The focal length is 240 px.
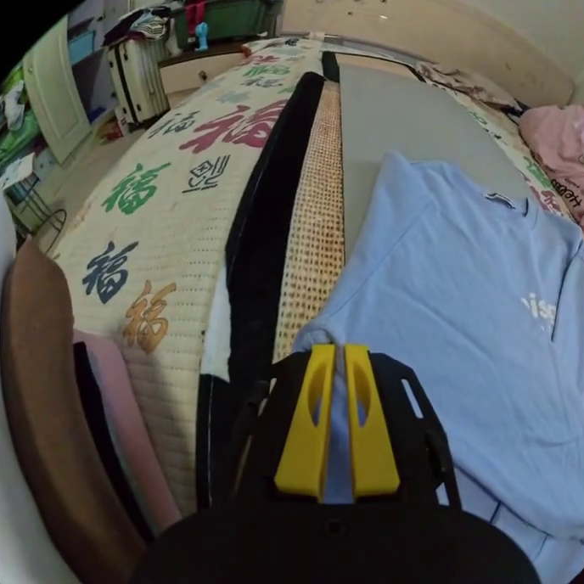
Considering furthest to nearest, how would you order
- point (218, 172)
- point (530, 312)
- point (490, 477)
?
point (218, 172), point (530, 312), point (490, 477)

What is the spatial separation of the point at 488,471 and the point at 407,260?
0.250 metres

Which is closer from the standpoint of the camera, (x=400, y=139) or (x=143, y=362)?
(x=143, y=362)

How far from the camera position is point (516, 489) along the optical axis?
0.115 metres

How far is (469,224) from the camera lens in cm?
28.8

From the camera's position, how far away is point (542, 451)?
0.129m

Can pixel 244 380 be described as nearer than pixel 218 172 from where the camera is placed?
Yes

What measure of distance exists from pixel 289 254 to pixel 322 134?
28.1cm

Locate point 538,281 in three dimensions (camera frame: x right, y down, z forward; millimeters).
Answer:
(377, -41, 244)

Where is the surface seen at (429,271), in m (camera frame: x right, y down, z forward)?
(0.155, -0.029, 0.244)

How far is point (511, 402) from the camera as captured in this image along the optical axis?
6.54 inches

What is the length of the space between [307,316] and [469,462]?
218mm

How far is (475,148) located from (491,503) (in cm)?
74.2

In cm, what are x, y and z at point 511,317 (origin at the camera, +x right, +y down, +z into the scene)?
(27.2, 1.9, 21.5)

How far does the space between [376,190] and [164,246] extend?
0.280 meters

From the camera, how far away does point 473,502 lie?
0.399 ft

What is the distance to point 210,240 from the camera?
0.269 meters

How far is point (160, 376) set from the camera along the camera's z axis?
0.680 feet

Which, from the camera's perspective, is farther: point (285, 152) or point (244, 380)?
point (285, 152)

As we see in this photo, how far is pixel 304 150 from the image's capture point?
35.3 cm

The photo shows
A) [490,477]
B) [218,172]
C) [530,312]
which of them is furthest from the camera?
[218,172]

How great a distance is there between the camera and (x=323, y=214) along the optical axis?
0.287 meters

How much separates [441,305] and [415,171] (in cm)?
24.5
